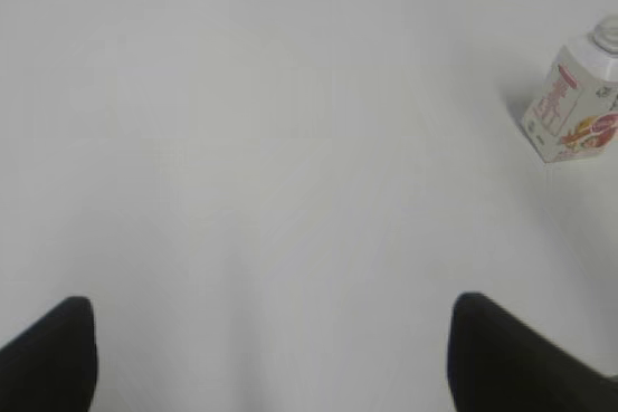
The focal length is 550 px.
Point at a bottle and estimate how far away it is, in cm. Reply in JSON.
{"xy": [569, 122], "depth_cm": 44.0}
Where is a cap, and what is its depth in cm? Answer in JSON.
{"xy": [607, 29], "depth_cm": 40.6}
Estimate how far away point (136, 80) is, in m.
0.55
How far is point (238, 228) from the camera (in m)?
0.43
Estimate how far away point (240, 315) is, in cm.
38.8
